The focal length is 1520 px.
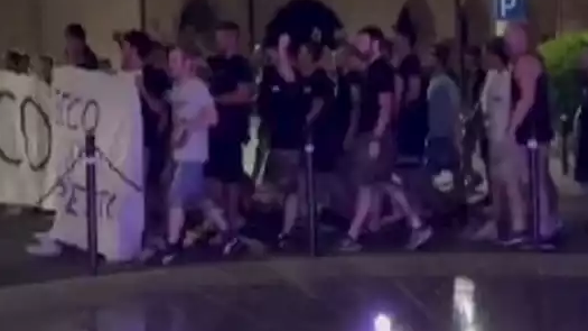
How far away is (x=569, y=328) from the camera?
10.7 m

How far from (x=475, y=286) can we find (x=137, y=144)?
11.0 feet

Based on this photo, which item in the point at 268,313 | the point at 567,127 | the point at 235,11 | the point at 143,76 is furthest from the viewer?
the point at 235,11

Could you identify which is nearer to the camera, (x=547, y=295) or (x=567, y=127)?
(x=547, y=295)

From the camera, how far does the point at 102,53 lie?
36734 millimetres

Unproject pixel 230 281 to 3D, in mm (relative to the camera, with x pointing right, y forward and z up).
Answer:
(-545, 13072, -982)

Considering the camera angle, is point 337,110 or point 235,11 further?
point 235,11

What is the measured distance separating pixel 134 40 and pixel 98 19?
22.9 meters

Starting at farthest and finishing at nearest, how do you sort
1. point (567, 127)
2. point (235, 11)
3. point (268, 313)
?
1. point (235, 11)
2. point (567, 127)
3. point (268, 313)

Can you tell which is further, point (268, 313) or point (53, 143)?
point (53, 143)

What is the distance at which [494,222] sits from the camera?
1473 cm

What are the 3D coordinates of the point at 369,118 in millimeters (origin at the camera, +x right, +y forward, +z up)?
(695, 14075, 436)

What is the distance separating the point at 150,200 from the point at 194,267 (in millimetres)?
1126

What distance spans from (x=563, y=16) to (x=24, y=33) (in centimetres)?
2167

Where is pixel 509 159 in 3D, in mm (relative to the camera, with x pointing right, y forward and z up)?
(1986, 14055, 53)

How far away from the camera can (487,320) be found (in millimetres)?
11100

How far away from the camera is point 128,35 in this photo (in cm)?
1428

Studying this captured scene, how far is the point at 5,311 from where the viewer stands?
11.9m

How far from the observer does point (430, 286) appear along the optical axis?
12636 millimetres

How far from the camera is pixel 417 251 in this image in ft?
46.1

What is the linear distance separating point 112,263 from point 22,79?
4287 mm

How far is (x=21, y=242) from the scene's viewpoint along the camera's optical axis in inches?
609

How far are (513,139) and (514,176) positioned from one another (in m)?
0.44
